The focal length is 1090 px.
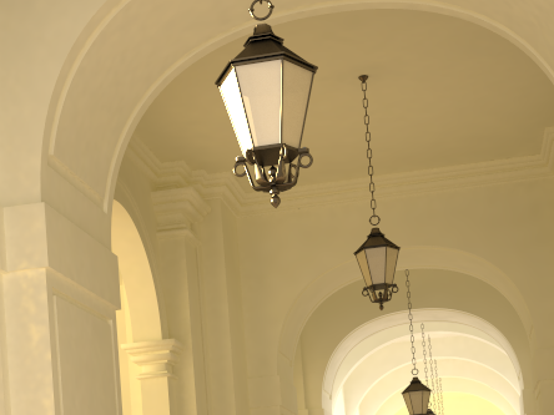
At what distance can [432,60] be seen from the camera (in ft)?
40.2

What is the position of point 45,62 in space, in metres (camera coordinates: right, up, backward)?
(-1.52, 0.91, -7.62)

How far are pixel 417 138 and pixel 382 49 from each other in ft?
8.99

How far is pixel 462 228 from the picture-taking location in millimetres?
15491

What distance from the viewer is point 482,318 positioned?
19.6 meters

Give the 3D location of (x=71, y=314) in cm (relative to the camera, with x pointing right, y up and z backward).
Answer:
(-141, -72, -758)

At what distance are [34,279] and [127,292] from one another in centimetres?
642

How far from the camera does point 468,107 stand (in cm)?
1360

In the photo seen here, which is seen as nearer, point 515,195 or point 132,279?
point 132,279

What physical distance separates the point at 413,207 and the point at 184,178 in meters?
3.25

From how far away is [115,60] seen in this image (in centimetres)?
817

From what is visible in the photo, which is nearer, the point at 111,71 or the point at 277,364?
the point at 111,71

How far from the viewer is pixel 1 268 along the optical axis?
7169mm

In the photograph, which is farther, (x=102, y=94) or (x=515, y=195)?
(x=515, y=195)

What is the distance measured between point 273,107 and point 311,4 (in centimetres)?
355

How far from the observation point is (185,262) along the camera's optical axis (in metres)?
14.2

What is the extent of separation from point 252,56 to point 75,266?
9.34 feet

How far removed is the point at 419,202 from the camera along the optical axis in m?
15.7

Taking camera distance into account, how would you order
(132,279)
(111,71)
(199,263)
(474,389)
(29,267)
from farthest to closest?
1. (474,389)
2. (199,263)
3. (132,279)
4. (111,71)
5. (29,267)

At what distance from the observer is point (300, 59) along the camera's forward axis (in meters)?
5.48

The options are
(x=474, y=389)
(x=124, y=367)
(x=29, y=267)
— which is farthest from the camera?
(x=474, y=389)

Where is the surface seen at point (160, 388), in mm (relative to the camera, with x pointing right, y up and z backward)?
(-1451, -2191, -13465)

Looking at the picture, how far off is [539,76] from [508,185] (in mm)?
2888
